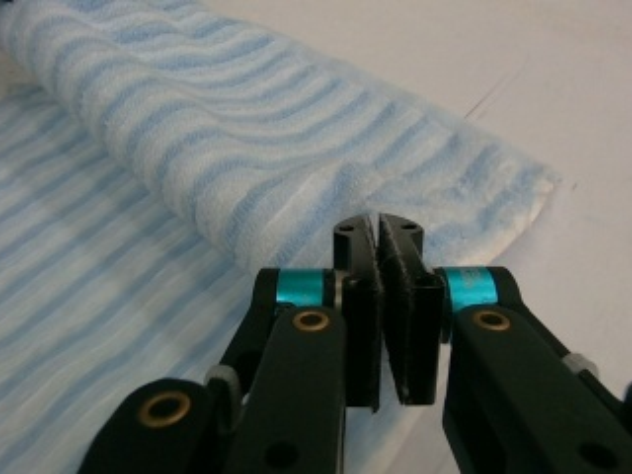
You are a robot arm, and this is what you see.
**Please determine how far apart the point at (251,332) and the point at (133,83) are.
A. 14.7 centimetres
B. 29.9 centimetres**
A. 14.7 centimetres

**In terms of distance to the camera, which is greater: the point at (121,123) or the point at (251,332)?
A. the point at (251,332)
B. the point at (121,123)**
B. the point at (121,123)

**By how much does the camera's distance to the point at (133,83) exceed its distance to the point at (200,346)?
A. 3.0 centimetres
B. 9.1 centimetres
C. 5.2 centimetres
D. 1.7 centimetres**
A. 3.0 centimetres

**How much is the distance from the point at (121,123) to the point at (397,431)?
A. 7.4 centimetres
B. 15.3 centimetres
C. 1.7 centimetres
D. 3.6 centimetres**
B. 15.3 centimetres

